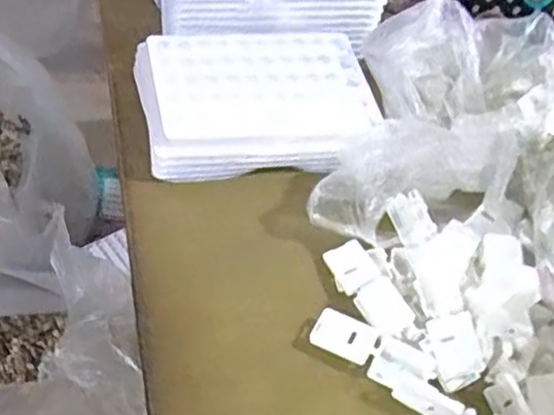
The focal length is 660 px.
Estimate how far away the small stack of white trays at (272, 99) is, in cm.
36.9
